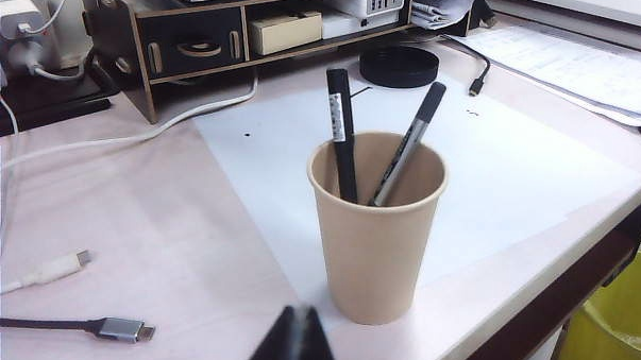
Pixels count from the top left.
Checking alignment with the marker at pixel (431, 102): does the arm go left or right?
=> Right.
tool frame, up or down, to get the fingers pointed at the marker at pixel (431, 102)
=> Down.
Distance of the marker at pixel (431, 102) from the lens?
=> About 26.8 cm.
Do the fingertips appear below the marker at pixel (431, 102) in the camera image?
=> Yes.
